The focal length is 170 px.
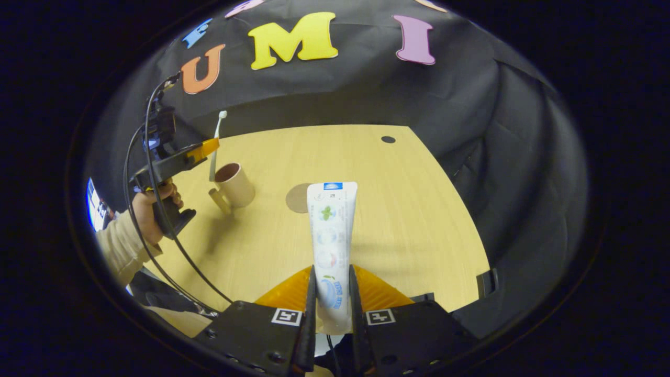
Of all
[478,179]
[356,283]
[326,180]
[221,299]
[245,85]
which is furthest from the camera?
[478,179]

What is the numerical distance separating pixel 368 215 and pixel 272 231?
0.697 ft

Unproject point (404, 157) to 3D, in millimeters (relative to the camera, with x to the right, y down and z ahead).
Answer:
(221, -133, 503)

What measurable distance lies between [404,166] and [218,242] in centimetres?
55.8

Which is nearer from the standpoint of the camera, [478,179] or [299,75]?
[299,75]

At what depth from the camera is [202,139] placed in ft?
2.27

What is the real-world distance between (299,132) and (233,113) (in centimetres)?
36.5

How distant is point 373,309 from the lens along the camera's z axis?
72mm

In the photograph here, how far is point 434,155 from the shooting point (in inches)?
28.87

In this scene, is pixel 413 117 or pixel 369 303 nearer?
pixel 369 303

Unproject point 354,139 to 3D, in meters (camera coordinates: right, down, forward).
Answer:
(0.067, -0.222, 0.575)

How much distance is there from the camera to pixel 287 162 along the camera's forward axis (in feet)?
1.62

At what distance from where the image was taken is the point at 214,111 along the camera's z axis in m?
0.57

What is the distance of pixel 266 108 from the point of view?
59.0 cm

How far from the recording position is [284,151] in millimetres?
539

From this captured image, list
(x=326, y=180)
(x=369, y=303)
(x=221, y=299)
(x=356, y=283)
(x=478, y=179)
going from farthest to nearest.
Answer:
1. (x=478, y=179)
2. (x=326, y=180)
3. (x=221, y=299)
4. (x=356, y=283)
5. (x=369, y=303)

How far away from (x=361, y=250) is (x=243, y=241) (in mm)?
251

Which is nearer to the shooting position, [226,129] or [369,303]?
[369,303]

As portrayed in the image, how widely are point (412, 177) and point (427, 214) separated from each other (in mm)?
140

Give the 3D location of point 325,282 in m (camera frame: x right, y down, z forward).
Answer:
(-0.008, 0.079, 0.115)

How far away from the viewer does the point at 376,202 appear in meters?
0.38

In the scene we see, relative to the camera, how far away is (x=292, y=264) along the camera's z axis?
288 mm

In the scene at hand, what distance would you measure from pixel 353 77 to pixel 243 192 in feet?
1.91
